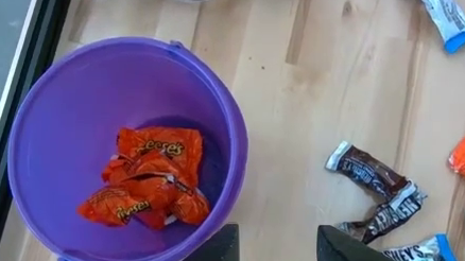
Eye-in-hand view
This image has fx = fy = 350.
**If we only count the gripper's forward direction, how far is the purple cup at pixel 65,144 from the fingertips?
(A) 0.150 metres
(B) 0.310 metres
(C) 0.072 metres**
(A) 0.150 metres

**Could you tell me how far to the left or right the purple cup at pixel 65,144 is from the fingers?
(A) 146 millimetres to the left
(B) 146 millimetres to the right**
(A) 146 millimetres to the left

